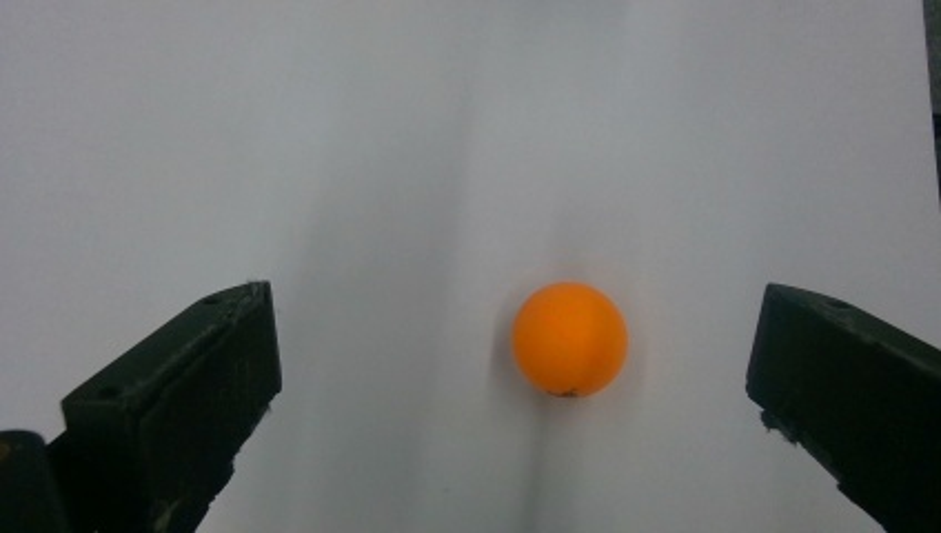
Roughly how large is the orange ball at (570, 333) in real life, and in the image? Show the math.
Actual size: about 3.8 cm
Endpoints: (570, 283), (570, 396)
Apparent size = 396 - 283 = 113 px
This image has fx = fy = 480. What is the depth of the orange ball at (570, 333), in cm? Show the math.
Distance from the camera = focal length * actual size / apparent size = 480 * 3.8 / 113 = 16.1 cm
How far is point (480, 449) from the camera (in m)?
0.19
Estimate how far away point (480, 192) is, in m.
0.22
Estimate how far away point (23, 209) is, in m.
0.27
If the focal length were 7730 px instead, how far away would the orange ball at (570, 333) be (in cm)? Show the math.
Distance from the camera = focal length * actual size / apparent size = 7730 * 3.8 / 113 = 259.9 cm
